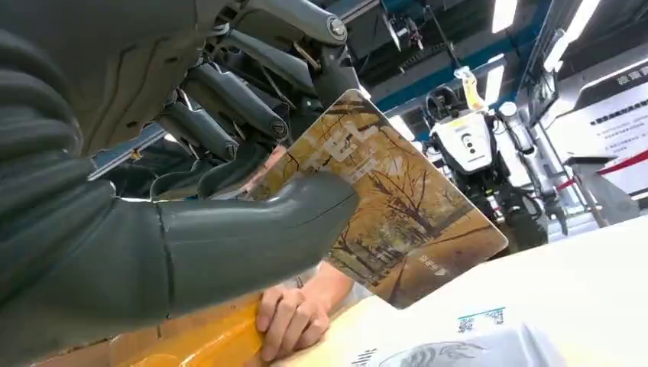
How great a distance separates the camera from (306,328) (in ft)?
1.059

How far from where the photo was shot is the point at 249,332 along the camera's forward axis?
29.0cm

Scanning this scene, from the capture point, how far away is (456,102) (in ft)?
4.927

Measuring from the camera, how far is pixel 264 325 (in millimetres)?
299

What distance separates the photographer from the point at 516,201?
142.8cm

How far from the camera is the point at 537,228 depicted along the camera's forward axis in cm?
140.2
